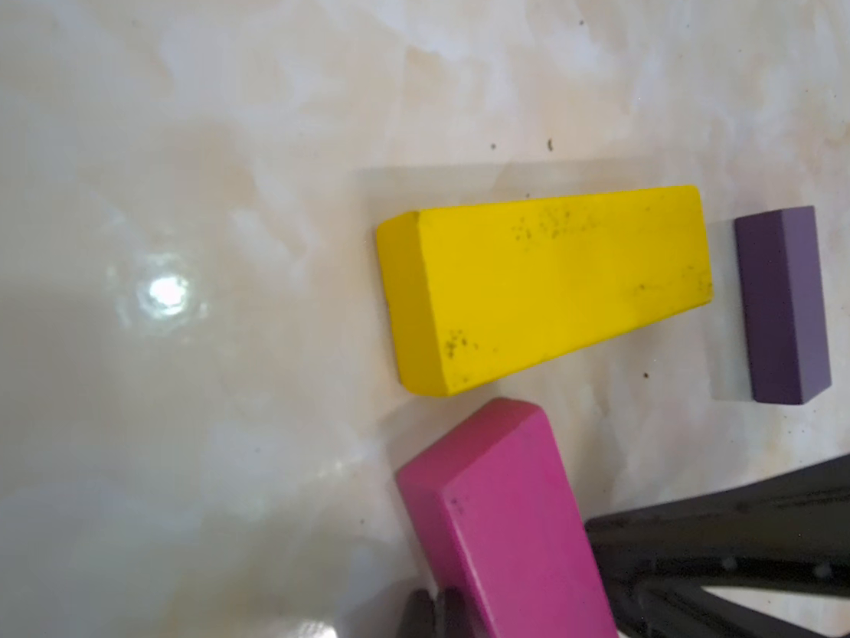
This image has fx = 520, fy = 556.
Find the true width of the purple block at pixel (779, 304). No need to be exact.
The real width of the purple block at pixel (779, 304) is roughly 3 centimeters.
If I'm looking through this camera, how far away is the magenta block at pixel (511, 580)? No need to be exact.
The depth of the magenta block at pixel (511, 580) is 9 centimeters.
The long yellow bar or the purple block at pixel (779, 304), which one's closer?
Looking at the purple block at pixel (779, 304) and the long yellow bar, the camera sits closer to the long yellow bar.
